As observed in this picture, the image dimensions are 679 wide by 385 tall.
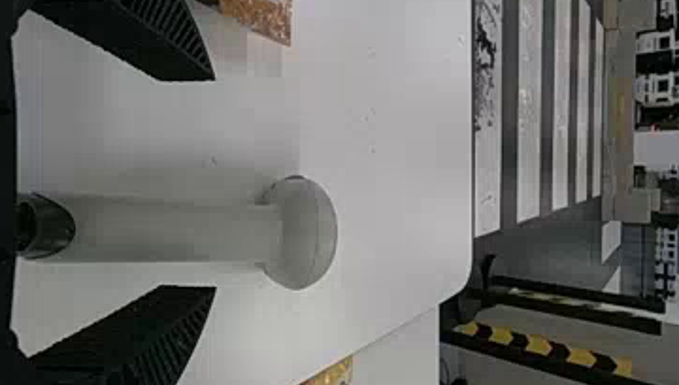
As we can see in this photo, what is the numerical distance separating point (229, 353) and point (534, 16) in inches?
138.00

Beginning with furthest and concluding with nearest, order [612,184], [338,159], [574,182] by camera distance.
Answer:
[612,184] → [574,182] → [338,159]

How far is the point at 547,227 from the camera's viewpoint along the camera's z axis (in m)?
3.473

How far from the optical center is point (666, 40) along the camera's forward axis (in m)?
6.871

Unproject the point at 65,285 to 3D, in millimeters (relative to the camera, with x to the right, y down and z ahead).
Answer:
(-134, 46, 208)

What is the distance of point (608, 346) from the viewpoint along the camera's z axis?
197.3 cm

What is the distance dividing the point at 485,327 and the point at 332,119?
218.1 cm

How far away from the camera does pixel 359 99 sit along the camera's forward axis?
0.367m

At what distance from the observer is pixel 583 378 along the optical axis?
1178 millimetres

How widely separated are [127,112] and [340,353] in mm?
256

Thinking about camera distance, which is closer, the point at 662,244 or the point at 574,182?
the point at 574,182

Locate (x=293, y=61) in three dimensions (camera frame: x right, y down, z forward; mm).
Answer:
(-34, -99, 308)

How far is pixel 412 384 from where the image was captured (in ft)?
1.715

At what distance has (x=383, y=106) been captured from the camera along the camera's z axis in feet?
1.289

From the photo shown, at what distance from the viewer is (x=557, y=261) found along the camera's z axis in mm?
3770

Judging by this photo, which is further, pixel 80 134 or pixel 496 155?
pixel 496 155

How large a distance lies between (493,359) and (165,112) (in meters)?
2.313

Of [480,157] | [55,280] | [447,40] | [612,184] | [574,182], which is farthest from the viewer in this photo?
[612,184]

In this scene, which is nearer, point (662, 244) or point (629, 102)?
point (629, 102)

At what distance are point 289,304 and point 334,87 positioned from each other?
179 millimetres

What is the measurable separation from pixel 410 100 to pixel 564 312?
1892 mm

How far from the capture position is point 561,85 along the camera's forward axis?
3670mm

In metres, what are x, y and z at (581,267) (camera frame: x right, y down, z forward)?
(2.802, 0.862, 4.603)
